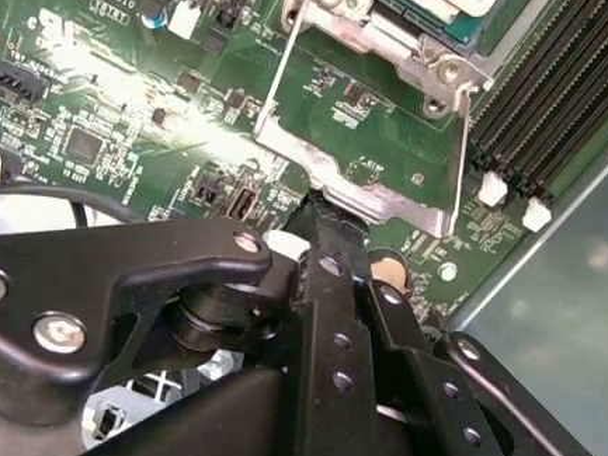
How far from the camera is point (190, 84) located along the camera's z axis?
18.7cm

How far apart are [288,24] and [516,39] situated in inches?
2.89

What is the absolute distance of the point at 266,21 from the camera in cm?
18.0

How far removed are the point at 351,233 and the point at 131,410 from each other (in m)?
0.081

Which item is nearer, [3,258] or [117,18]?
[3,258]

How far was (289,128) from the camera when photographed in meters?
0.197

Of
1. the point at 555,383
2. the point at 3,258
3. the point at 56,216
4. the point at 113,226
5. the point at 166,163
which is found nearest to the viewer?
the point at 3,258

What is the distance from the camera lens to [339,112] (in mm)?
195

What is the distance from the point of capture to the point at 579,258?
19.4cm

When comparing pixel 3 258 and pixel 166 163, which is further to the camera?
pixel 166 163

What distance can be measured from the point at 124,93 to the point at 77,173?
0.036m

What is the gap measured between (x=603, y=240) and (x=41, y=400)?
0.597 ft

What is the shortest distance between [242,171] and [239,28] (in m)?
0.049

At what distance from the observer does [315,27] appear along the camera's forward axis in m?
0.182

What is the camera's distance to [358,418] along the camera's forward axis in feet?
0.247

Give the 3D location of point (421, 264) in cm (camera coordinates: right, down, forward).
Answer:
(4.7, 1.5, 22.6)

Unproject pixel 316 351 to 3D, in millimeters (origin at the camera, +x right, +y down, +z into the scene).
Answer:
(2, 19, 85)

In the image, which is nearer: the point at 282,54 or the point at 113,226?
the point at 113,226

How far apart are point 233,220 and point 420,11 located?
0.099 metres

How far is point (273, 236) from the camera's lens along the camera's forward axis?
5.38 inches

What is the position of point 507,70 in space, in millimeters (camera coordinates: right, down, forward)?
(67, -52, 189)

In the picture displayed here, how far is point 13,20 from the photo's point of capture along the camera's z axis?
177 millimetres

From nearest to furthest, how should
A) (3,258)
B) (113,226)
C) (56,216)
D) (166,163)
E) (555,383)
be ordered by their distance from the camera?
(3,258) < (113,226) < (555,383) < (166,163) < (56,216)
